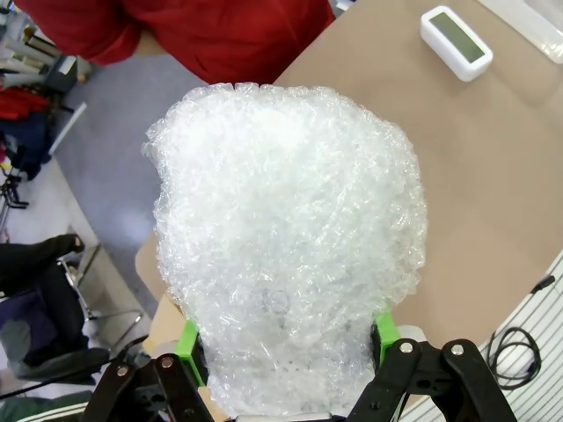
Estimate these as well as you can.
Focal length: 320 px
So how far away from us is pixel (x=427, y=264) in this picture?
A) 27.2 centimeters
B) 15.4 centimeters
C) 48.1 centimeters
C) 48.1 centimeters

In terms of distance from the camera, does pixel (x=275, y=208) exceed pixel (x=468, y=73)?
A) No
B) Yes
A) No

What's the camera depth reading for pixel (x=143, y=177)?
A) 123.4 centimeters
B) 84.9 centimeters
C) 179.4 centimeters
C) 179.4 centimeters

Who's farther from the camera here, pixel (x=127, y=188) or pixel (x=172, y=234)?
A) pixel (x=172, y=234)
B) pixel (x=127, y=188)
B) pixel (x=127, y=188)

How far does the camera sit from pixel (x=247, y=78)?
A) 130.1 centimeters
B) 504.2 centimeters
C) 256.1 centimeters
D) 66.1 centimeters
D) 66.1 centimeters

